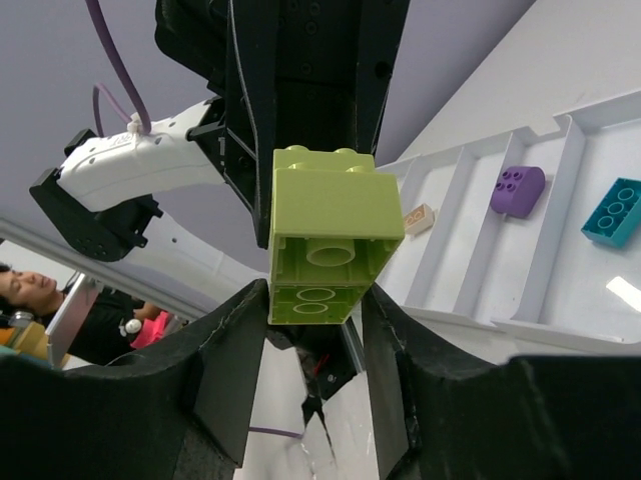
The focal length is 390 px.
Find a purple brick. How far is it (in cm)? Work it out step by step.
Location: (519, 187)
Endpoints: (506, 213), (529, 167)
Apparent size = √((529 − 506)² + (213 − 167)²) = 51 px
Physical size ≈ 5.9 cm
Distance = focal length × physical size ÷ apparent size = 390 × 5.9 ÷ 51 = 45.1 cm
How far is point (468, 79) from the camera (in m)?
0.737
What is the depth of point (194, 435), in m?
0.071
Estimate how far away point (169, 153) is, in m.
0.347
